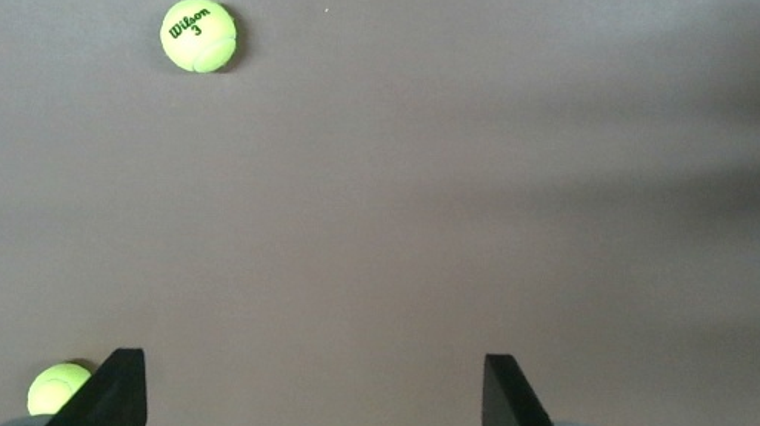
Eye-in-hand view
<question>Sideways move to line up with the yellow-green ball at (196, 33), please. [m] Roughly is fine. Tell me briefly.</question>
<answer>Best guess: 0.13 meters left.</answer>
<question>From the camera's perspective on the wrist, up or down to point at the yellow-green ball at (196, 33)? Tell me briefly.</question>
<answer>I'd say up.</answer>
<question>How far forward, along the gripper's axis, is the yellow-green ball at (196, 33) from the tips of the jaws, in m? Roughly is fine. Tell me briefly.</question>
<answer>The yellow-green ball at (196, 33): 0.37 meters.</answer>
